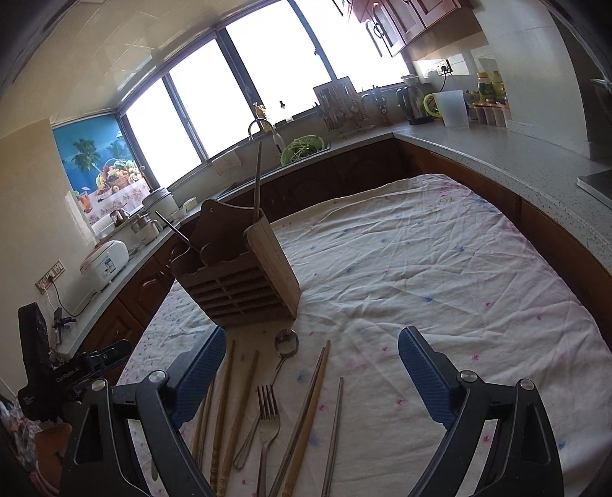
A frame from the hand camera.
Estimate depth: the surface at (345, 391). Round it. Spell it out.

twenty centimetres

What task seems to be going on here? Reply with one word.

Tidying

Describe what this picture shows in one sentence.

A two-fingered gripper is over a cloth-covered table with loose utensils and a wooden holder, in a kitchen with a long counter and bright windows.

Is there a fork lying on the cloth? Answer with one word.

Yes

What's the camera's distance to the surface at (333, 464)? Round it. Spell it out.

fourteen centimetres

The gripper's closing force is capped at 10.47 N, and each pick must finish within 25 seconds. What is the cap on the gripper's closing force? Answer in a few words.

10.47 N

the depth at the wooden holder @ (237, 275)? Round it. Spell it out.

twenty-nine centimetres

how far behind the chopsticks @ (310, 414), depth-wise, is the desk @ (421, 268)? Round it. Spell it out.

ten centimetres

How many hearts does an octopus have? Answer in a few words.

Three hearts

